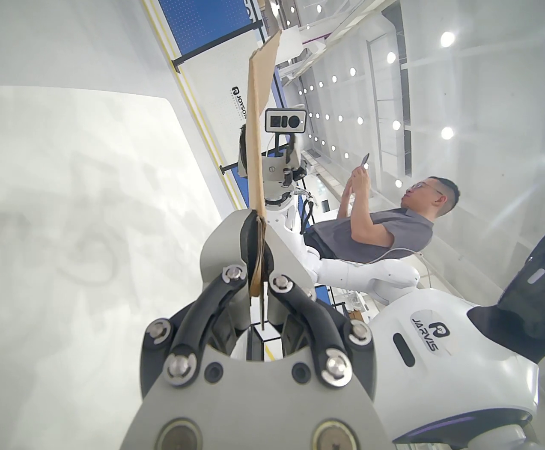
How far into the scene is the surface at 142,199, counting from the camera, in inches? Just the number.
14.1
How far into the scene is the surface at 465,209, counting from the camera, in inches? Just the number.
141.0
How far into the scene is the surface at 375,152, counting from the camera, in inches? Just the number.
215.1
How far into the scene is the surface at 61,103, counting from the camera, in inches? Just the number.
9.3
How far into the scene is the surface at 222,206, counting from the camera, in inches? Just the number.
111.5
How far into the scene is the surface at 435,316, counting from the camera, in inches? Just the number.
16.5
